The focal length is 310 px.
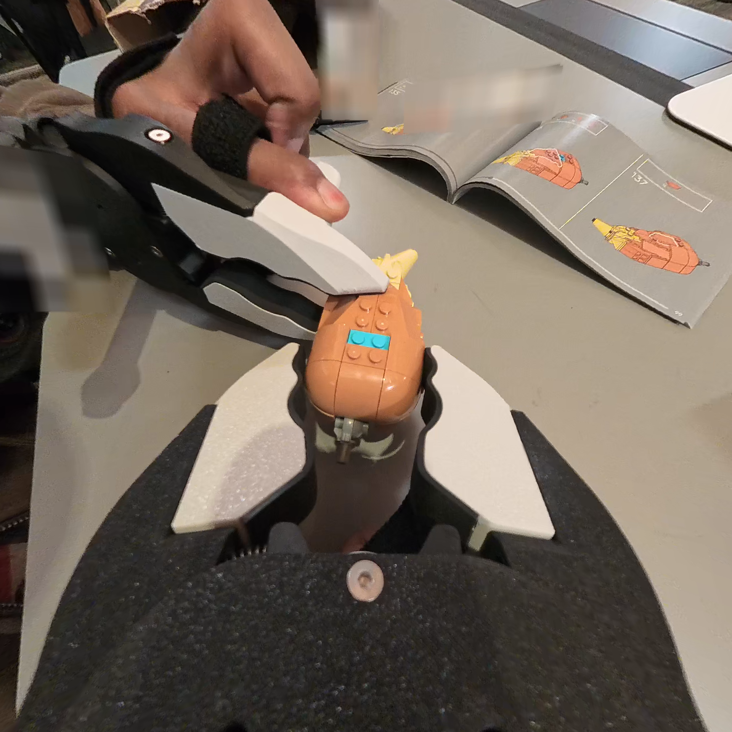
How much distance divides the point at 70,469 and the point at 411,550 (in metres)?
0.197

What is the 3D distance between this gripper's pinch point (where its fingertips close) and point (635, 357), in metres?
0.162

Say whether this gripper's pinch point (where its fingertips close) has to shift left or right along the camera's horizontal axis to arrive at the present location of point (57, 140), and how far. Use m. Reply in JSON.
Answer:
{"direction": "left", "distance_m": 0.113}

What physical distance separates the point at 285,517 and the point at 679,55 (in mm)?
568

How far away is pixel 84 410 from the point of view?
0.639 ft

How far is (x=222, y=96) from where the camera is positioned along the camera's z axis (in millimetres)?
135

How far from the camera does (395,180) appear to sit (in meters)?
0.273

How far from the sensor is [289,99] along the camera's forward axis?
12.7 cm

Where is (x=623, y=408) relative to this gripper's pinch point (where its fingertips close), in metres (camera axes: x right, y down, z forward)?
(0.141, 0.032, 0.023)

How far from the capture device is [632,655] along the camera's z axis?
4.6cm

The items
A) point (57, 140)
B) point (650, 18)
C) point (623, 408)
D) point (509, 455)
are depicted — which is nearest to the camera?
point (509, 455)

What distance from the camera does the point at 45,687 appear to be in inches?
1.64

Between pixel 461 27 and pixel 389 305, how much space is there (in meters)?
0.523

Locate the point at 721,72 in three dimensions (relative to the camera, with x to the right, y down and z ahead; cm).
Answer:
(35.4, -29.2, 30.6)

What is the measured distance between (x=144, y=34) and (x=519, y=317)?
0.499 m

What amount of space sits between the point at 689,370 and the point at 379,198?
243mm

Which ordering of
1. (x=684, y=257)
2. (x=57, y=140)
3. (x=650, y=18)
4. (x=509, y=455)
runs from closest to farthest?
(x=509, y=455)
(x=57, y=140)
(x=684, y=257)
(x=650, y=18)

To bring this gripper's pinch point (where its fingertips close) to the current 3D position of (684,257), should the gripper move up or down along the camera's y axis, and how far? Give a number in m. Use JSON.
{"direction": "up", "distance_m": 0.064}

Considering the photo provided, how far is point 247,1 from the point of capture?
0.114 metres

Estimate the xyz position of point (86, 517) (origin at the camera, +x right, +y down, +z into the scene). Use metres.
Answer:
(-0.150, 0.081, 0.165)

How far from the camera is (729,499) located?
14.4 centimetres

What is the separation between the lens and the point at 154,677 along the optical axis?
0.131 ft

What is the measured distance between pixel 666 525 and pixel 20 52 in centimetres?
457.2

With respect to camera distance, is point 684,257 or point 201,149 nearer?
point 201,149

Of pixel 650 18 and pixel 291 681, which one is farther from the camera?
pixel 650 18

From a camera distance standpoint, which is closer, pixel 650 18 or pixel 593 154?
pixel 593 154

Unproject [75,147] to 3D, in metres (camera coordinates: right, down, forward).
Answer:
(-0.104, -0.078, 0.110)
